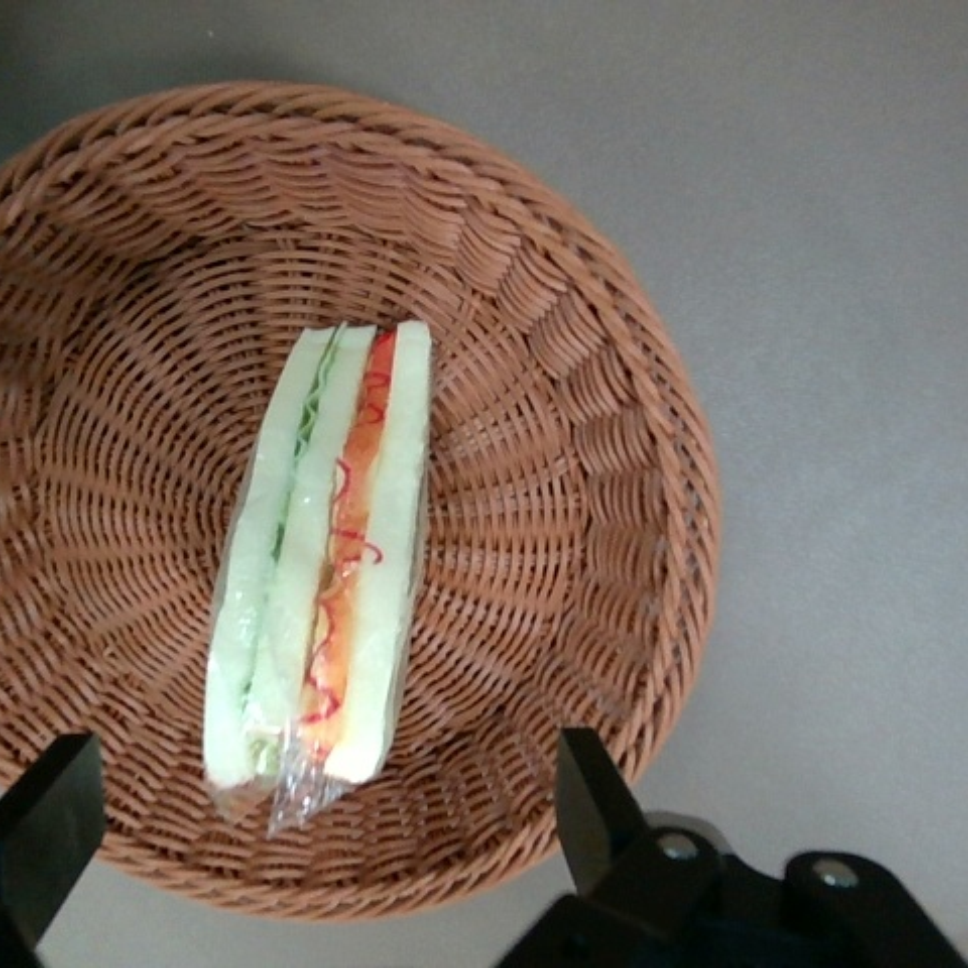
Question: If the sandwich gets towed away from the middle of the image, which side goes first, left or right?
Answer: left

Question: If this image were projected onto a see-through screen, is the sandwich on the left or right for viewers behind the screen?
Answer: right

